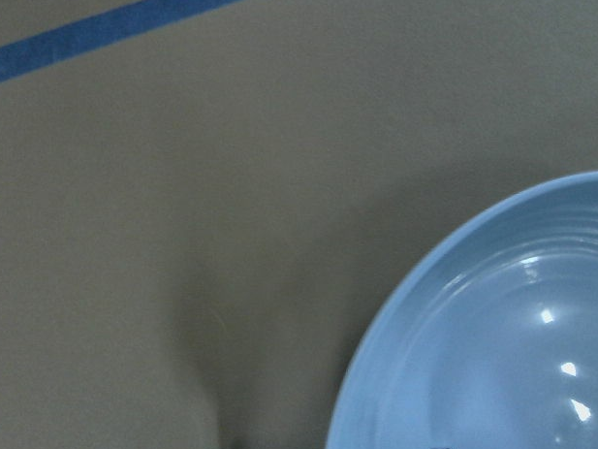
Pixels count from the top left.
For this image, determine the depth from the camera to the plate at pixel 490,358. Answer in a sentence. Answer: The estimated depth of the plate at pixel 490,358 from the camera is 6.1 inches.
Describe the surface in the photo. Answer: It is a plain, dull grey-brown surface with a blue strip across one corner.
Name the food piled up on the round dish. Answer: None; the dish is empty.
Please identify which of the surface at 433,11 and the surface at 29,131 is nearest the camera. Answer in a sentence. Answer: In the depth comparison of the surface at 433,11 and the surface at 29,131, the closer one is the surface at 29,131.
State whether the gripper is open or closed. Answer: Can't tell; no gripper is clearly visible.
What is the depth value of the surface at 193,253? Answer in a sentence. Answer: The surface at 193,253 lies at roughly 5.7 inches from the camera.
